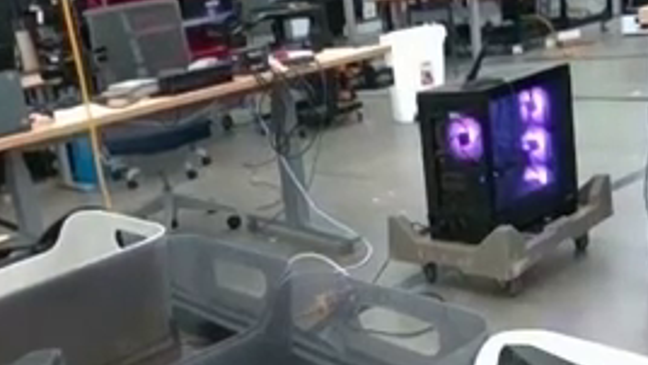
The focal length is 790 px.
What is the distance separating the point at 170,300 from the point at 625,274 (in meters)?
2.17

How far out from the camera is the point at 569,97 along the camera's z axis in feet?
8.49

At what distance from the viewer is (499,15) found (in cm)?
478.9

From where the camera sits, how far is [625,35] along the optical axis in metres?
4.70

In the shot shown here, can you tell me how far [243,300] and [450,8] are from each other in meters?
4.35

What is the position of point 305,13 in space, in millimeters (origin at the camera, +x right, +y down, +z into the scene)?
(-101, -778, 3726)

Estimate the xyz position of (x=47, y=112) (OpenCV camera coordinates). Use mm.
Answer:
(-776, -198, 2122)

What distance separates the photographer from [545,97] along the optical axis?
2504 mm

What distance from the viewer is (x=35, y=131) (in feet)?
6.29

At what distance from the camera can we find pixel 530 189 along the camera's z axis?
2.48 meters

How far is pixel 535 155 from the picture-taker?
2.49 meters

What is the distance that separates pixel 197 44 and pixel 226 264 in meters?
2.85

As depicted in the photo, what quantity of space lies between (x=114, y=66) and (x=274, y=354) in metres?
2.31

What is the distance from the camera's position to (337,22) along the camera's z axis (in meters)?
4.13

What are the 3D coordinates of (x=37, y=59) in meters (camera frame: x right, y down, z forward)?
(-1.100, -0.476, 2.912)

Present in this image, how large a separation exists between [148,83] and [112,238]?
1.79 meters

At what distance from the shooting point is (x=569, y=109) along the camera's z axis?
2593 millimetres
